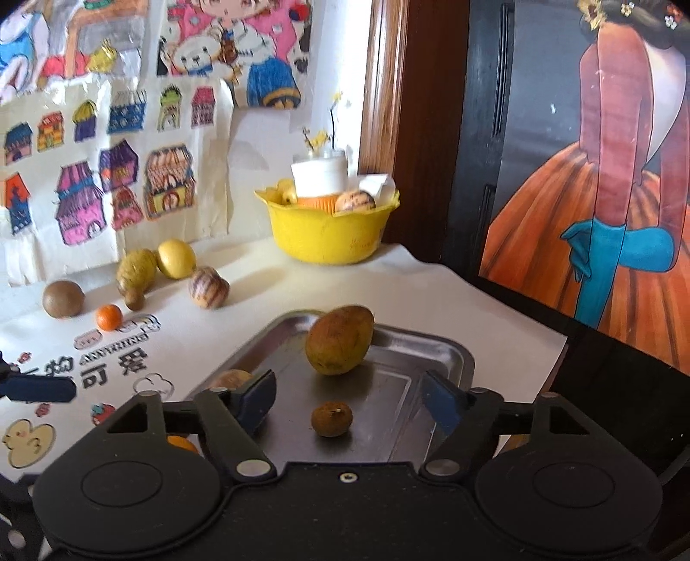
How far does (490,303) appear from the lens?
1.349 ft

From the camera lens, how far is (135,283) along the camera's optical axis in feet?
1.133

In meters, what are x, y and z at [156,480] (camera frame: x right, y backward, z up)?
(-0.035, -0.044, -0.034)

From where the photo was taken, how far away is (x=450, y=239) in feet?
2.318

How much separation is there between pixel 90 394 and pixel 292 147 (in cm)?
47.3

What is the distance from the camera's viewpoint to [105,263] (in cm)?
35.5

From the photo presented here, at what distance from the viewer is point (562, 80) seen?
398 millimetres

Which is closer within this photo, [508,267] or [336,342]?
[336,342]

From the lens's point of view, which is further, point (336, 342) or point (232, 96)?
point (232, 96)

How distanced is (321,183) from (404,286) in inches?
7.09

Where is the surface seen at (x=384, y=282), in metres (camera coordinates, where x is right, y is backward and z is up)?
(0.049, -0.435, 0.020)

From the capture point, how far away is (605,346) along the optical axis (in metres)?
0.515

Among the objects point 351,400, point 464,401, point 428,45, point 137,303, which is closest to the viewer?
point 464,401

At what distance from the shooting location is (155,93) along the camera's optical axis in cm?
30.9

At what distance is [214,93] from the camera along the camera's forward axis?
367 millimetres

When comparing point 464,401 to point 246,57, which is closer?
point 464,401

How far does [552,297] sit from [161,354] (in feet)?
2.247

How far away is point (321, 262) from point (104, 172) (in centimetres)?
33.7

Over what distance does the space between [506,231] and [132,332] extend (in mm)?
672

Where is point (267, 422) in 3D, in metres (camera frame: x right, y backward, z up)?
(-0.062, -0.226, -0.095)

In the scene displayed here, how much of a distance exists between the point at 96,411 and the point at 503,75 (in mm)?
800

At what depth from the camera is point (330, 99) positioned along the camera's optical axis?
0.496 meters

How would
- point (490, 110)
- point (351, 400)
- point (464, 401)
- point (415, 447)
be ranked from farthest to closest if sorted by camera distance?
point (490, 110), point (351, 400), point (415, 447), point (464, 401)
